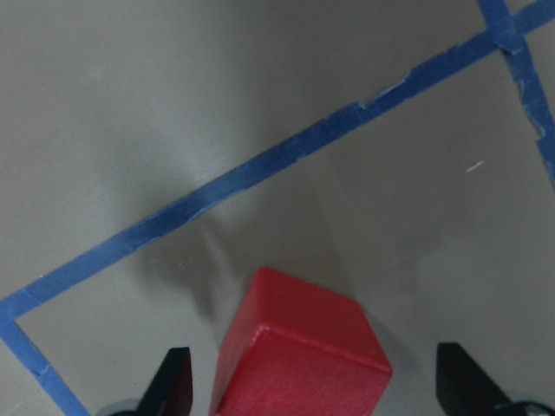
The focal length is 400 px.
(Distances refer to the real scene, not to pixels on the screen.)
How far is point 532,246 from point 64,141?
20.2 cm

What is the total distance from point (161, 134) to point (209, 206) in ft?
0.111

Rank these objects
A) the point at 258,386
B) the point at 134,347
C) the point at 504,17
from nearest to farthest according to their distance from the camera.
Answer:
the point at 258,386
the point at 504,17
the point at 134,347

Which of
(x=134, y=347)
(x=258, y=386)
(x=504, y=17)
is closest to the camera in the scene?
(x=258, y=386)

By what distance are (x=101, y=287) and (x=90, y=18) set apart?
106mm

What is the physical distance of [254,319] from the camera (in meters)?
0.136

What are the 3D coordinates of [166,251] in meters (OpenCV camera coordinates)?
(-0.047, 0.018, 0.169)

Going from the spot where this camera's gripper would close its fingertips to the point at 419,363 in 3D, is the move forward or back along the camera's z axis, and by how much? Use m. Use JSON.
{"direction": "forward", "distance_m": 0.030}

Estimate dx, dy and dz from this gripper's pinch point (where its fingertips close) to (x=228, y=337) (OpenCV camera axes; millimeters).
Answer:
(-34, -3, 11)

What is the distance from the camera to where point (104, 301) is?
17.3 cm

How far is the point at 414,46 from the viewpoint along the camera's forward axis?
0.155 m

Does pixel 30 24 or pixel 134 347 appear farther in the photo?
pixel 134 347

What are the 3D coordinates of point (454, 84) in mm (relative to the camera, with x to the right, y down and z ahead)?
(69, -50, 160)

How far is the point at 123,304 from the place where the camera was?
174mm

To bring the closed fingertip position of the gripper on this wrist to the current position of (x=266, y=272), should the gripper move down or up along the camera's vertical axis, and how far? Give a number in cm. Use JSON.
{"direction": "up", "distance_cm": 3.1}

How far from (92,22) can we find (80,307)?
115mm

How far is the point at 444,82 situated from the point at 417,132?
2.1 cm

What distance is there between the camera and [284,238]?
0.561ft

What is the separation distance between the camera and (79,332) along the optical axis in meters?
0.175

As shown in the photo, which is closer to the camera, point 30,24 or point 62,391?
point 30,24

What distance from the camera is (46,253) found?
16.6cm

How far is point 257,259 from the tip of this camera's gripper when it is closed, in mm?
44

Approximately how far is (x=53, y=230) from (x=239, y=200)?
3.03 inches

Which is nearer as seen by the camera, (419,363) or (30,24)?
(30,24)

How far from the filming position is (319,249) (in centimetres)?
17.3

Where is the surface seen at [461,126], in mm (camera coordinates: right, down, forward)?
(74, -34, 164)

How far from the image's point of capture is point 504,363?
19.3 centimetres
